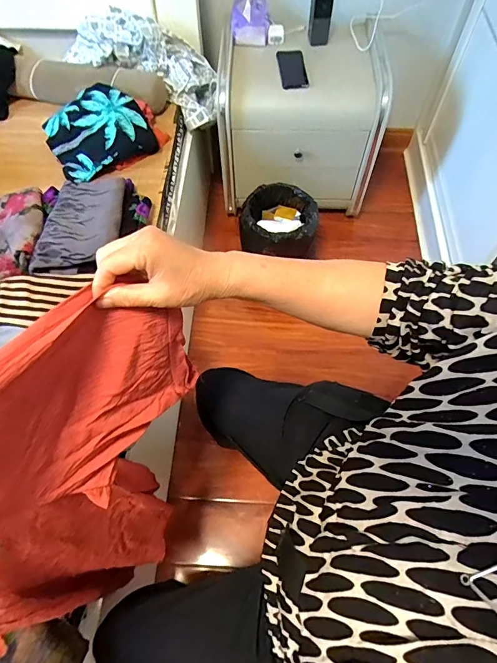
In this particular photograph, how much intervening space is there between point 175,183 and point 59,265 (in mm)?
411

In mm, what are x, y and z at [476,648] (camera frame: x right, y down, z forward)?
(114, 158, 200)

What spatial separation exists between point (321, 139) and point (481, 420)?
120.3cm

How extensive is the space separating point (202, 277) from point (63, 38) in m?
1.308

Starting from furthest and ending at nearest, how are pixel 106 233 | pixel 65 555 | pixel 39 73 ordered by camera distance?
pixel 39 73 → pixel 106 233 → pixel 65 555

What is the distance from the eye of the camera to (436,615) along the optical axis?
0.224 meters

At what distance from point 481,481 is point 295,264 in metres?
0.236

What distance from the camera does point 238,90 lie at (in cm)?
127.6

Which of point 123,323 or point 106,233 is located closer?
point 123,323

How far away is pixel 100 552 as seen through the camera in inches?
19.91

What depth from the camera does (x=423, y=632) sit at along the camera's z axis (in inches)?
8.91

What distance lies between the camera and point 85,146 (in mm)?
1020

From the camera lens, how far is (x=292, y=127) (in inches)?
50.49

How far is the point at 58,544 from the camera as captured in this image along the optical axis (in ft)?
1.367

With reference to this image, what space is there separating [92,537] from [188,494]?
633 millimetres

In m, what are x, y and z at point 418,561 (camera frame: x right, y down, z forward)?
(0.105, 0.142, 0.247)

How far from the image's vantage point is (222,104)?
1.154 meters

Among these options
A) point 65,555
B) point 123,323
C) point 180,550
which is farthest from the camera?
point 180,550

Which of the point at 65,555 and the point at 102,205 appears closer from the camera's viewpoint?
the point at 65,555

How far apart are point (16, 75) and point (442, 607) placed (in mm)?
1523

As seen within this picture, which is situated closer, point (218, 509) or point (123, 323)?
point (123, 323)

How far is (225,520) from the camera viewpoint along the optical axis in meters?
1.015

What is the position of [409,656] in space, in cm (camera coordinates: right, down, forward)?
(9.0, 18.1, 22.3)
